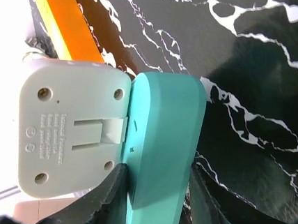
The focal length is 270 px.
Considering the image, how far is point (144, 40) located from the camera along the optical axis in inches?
8.00

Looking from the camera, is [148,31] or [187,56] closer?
[187,56]

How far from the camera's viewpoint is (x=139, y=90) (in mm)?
133

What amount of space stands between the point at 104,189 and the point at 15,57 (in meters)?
0.639

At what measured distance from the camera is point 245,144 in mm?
140

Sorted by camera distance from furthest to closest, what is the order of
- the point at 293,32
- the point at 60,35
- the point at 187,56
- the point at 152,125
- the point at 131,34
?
the point at 60,35, the point at 131,34, the point at 187,56, the point at 152,125, the point at 293,32

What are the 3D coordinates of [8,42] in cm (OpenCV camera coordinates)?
(-30.3, -14.8, 61.4)

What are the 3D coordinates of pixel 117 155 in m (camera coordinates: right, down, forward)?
(-0.018, 0.024, 0.152)

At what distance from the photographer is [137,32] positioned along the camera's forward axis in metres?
0.208

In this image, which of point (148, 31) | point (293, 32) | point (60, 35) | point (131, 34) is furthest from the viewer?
point (60, 35)

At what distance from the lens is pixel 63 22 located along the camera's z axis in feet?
0.970

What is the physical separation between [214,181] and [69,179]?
2.87 inches

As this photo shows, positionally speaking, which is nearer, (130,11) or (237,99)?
(237,99)

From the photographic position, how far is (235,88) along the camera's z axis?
13.6 centimetres

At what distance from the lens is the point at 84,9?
296mm

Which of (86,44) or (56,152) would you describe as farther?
(86,44)

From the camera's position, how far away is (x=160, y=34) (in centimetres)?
18.3

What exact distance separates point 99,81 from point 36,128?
0.114ft

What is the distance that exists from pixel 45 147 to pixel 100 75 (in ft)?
0.137

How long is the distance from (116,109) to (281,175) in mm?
87

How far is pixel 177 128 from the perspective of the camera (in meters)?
0.125

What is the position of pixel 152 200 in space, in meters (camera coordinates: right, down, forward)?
(0.002, 0.044, 0.133)

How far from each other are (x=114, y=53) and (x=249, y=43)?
0.528 ft
